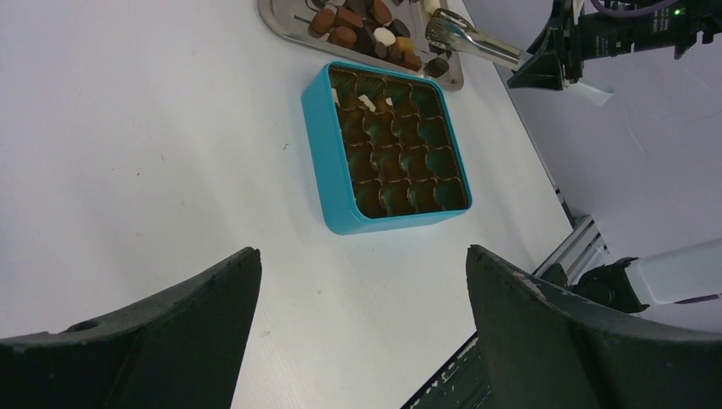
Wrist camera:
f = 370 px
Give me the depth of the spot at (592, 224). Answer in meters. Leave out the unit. 0.757
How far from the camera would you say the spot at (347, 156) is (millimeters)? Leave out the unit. 394
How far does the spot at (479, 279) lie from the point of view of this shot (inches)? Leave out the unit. 5.0
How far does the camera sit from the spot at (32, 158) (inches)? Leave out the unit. 10.7
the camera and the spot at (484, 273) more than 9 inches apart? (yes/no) No
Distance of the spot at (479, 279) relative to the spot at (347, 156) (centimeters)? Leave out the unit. 28.4
